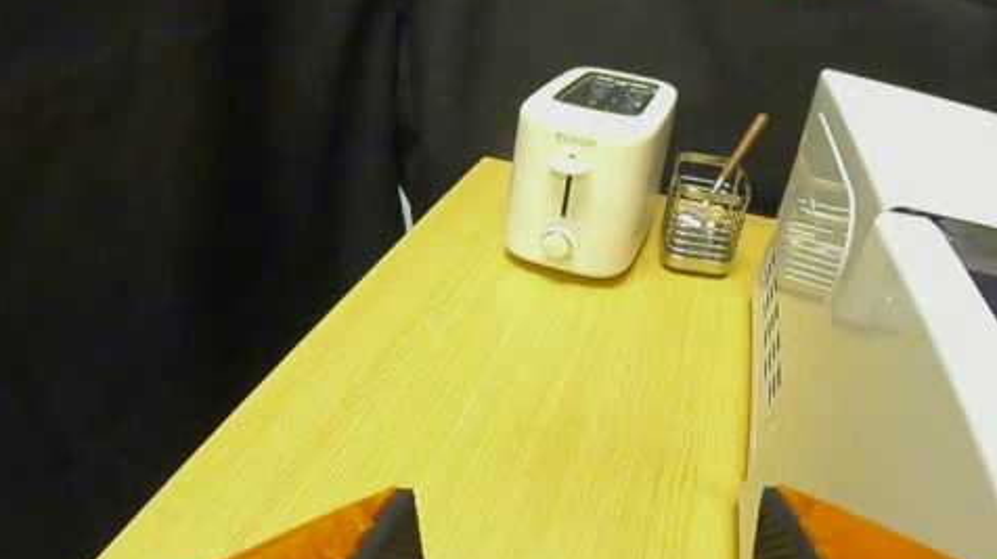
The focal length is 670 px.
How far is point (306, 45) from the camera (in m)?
0.65
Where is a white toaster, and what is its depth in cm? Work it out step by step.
Pixel: (591, 137)
Endpoints: (513, 156), (659, 185)
Apparent size = sqrt((659 - 513)^2 + (185 - 156)^2) = 149 px
Real size: about 12.5 cm
Depth = focal length * real size / apparent size = 670 * 12.5 / 149 = 56.2 cm
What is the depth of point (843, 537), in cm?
11.3
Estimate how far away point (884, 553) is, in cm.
10.4
